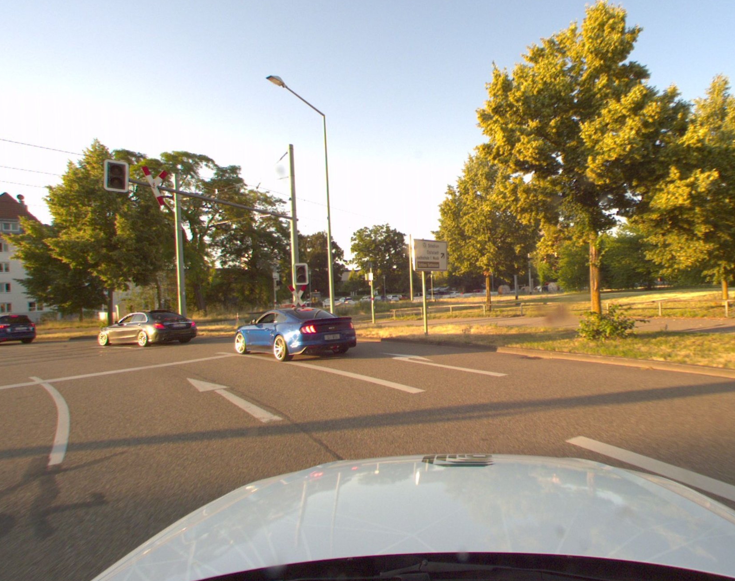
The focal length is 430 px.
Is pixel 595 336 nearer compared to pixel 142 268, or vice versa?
pixel 595 336

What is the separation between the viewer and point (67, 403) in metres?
7.96

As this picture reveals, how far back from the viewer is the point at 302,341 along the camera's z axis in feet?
35.7

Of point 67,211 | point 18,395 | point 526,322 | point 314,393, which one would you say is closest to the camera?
point 314,393

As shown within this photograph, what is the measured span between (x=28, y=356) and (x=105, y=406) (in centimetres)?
1240

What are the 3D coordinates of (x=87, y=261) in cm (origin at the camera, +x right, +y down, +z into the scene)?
(-1679, -178, 3072)

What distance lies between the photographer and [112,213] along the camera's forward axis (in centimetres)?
2850

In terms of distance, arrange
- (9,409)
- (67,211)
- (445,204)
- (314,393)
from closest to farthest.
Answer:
1. (314,393)
2. (9,409)
3. (445,204)
4. (67,211)

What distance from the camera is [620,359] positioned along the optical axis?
26.3 ft

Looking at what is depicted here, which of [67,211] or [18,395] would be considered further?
[67,211]

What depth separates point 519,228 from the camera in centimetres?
2375

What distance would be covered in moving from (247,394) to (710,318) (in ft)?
49.3

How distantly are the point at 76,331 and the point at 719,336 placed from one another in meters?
37.7

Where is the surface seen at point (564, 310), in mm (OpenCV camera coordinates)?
(10471, 1042, 21119)

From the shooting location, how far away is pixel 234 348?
15745 mm

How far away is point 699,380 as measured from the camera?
231 inches

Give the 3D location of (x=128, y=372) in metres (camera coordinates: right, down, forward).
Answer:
(-5.30, 1.87, 11.22)

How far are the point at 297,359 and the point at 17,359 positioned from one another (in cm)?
1118

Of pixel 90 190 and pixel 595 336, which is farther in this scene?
pixel 90 190

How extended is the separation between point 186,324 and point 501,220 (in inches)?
616

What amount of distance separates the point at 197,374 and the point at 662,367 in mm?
9688

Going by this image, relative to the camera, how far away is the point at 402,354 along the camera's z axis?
11.2 m

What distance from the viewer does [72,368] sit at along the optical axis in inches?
503
